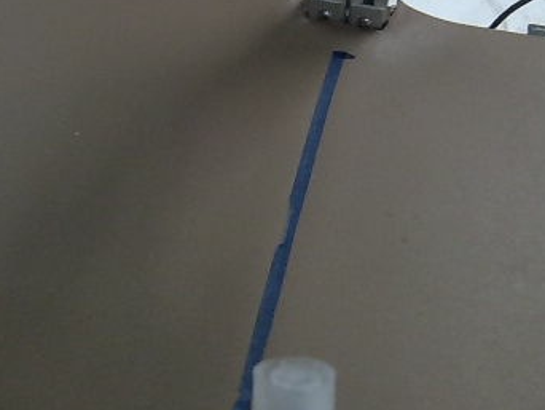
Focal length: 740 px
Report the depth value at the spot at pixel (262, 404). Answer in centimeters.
14.2 cm
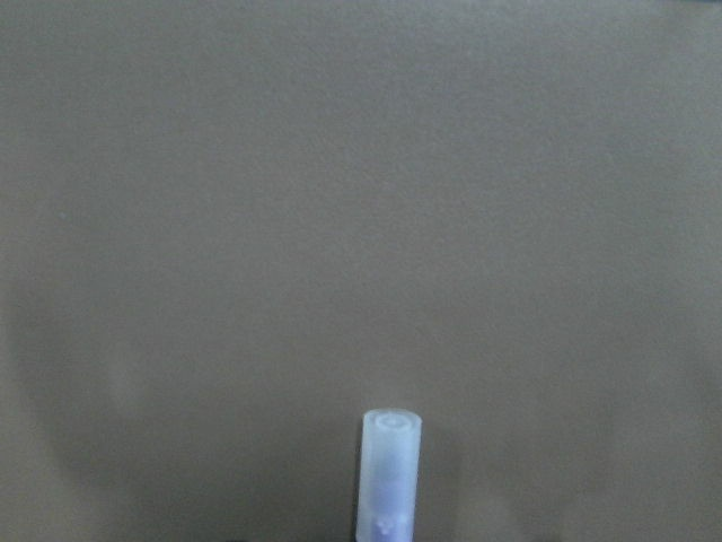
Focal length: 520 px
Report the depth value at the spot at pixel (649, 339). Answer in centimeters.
14.4 cm
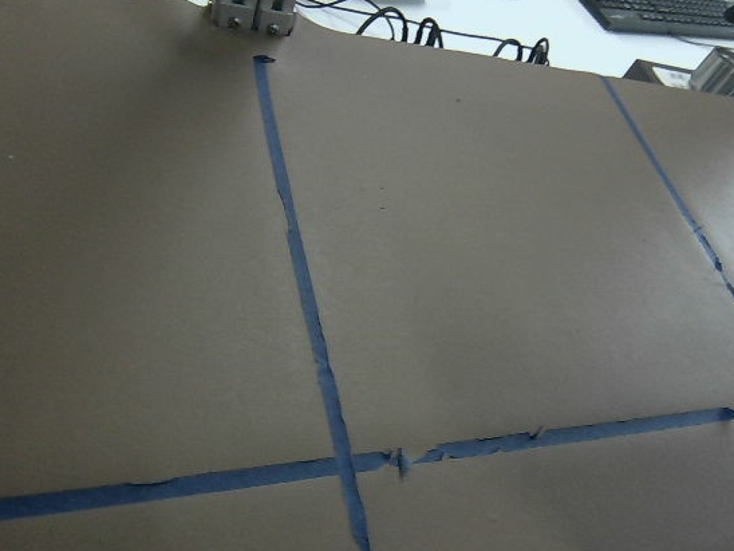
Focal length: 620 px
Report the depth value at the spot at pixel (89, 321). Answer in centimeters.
34.4 cm
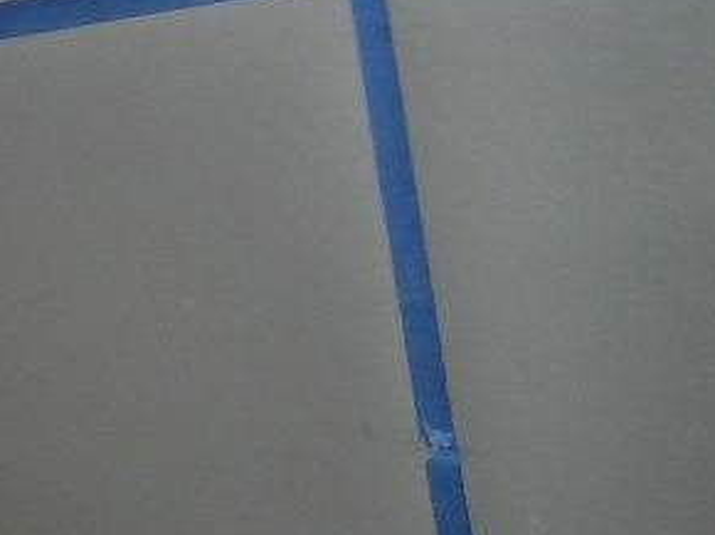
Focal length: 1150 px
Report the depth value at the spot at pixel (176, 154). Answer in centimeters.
31.3 cm
